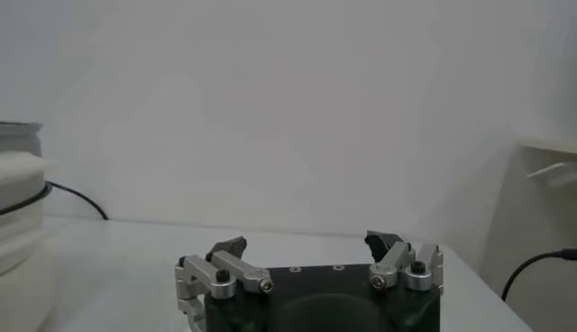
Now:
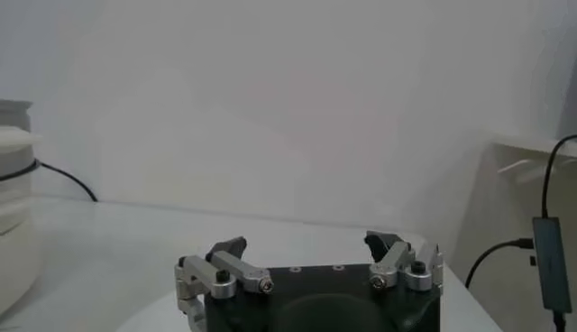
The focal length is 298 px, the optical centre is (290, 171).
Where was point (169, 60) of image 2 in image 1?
[179, 73]
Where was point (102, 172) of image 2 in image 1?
[113, 190]
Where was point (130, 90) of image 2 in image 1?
[140, 105]
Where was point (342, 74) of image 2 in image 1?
[358, 81]
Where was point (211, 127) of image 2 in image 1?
[224, 140]
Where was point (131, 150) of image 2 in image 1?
[142, 166]
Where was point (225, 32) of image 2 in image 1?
[236, 43]
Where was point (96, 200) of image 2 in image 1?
[107, 218]
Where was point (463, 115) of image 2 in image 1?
[488, 119]
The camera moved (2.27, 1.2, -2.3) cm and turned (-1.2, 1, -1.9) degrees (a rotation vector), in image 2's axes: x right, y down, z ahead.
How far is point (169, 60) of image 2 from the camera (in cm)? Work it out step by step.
Same point in image 1: (179, 73)
Lens distortion: small
With the camera's turn undone = (179, 73) rotated by (1.2, -1, 1.9) degrees = (176, 62)
Parallax in x = 176 − 169 = 7 px, too small to triangulate
Depth by eye ≈ 59.0 cm
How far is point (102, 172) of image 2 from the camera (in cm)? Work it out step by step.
Same point in image 1: (113, 190)
Lens distortion: small
With the camera's turn undone = (113, 190) rotated by (1.2, -1, 1.9) degrees = (106, 178)
Parallax in y = 178 − 172 = 6 px, too small to triangulate
Depth by eye ≈ 65.2 cm
